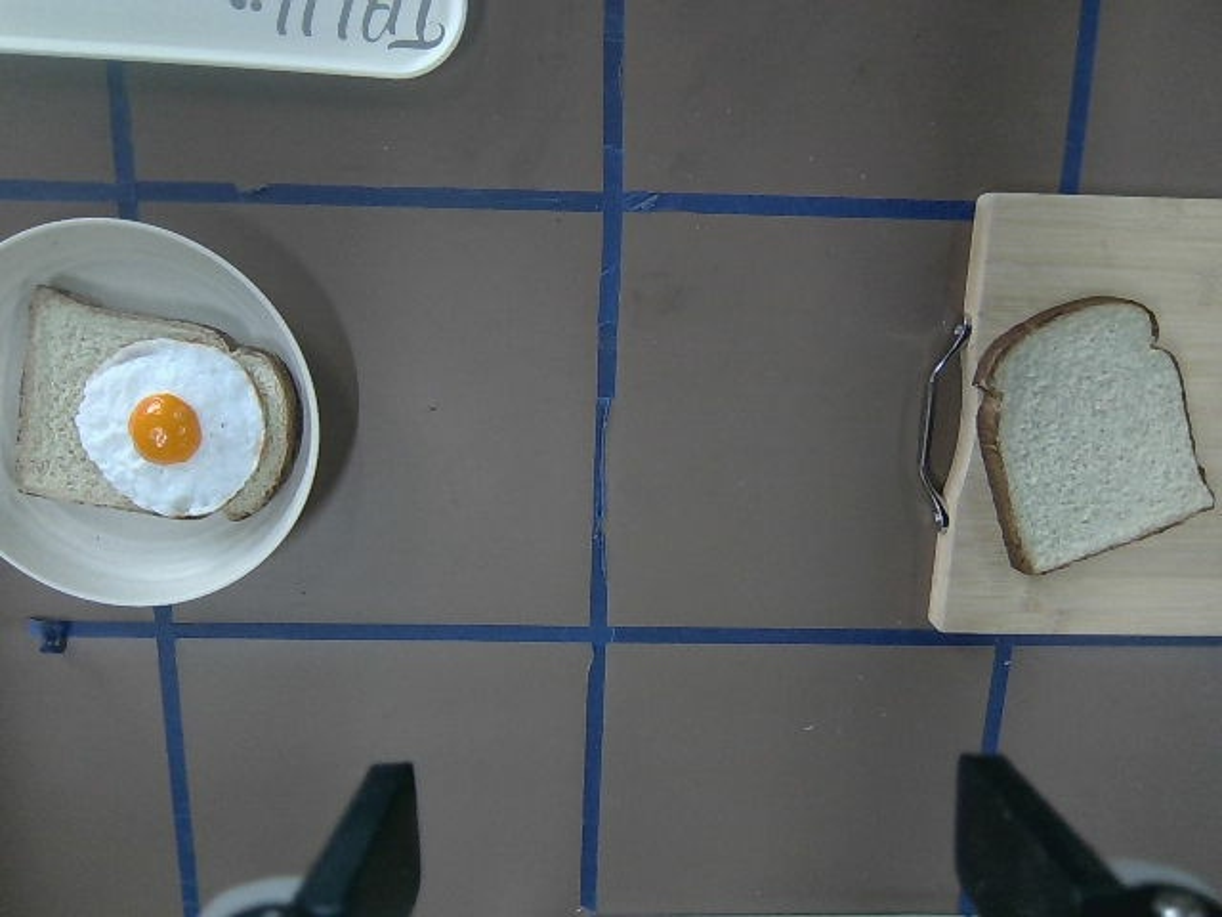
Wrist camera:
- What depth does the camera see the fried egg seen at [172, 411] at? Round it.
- 44 centimeters
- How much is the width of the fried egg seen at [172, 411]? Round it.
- 9 centimeters
